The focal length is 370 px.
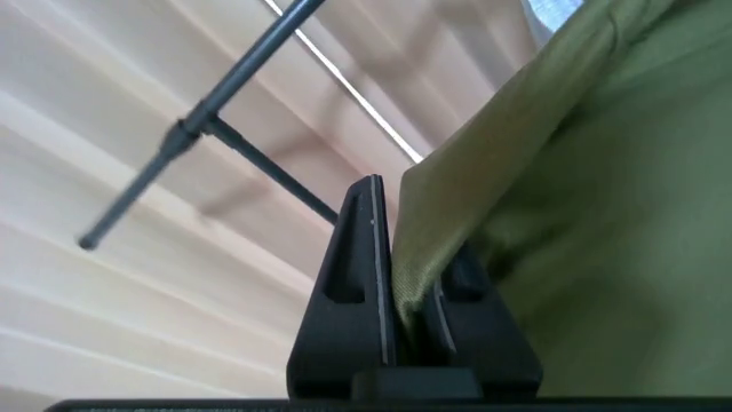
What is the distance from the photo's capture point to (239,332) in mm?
1025

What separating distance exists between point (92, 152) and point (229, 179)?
0.772ft

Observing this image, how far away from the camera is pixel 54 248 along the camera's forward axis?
2.482 feet

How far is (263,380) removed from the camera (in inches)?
46.41

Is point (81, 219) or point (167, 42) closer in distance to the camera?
point (167, 42)

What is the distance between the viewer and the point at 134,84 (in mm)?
593

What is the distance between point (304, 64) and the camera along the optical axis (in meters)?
0.631

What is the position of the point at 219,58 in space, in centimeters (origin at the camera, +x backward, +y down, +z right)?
(-61.8, -24.5, -24.9)

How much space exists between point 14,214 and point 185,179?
331 millimetres

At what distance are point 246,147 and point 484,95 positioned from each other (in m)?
0.493

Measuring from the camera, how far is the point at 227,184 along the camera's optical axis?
0.758 meters

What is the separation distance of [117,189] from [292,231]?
0.360m

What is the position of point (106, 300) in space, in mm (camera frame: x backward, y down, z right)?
(-857, 223, -612)

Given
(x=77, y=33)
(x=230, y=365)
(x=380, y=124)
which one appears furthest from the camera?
(x=230, y=365)

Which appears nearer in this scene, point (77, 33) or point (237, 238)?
point (77, 33)

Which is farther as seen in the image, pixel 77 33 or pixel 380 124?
pixel 380 124

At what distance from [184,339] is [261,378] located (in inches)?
11.98

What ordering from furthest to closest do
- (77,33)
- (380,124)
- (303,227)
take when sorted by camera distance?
1. (303,227)
2. (380,124)
3. (77,33)

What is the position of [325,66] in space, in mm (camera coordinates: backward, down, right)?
(-634, -236, -73)

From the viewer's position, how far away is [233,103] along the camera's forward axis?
65.2 cm

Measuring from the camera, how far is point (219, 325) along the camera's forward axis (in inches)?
38.95

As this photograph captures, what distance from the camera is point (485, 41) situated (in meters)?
0.687

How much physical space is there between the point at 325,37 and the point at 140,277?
2.213 feet
